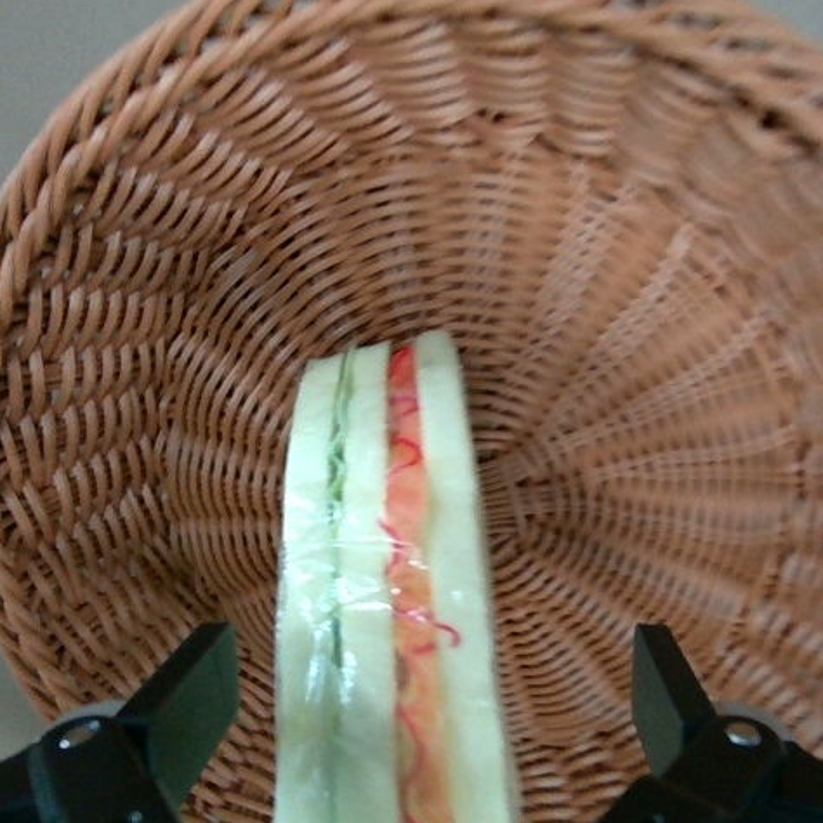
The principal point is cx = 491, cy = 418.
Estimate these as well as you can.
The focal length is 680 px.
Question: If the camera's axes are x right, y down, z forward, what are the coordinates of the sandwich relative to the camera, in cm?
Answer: [-2.4, 3.9, 15.7]

